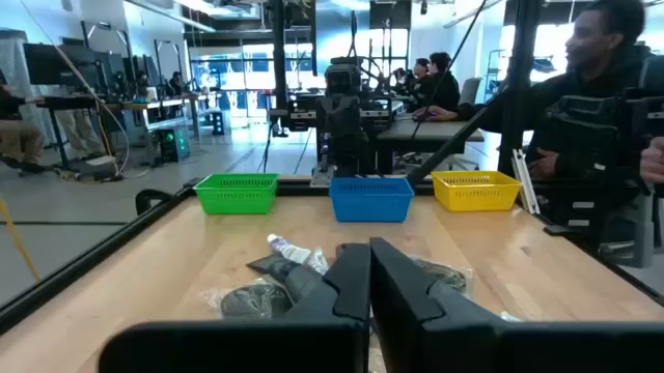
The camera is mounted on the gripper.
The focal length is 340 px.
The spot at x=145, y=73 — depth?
Approx. 373.5 centimetres
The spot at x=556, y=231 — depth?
Approx. 55.1 centimetres
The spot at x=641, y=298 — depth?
Approx. 38.6 centimetres
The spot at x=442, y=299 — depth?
Approx. 6.5 centimetres
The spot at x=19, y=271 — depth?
Approx. 193.5 centimetres
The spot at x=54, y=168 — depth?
Approx. 369.4 centimetres
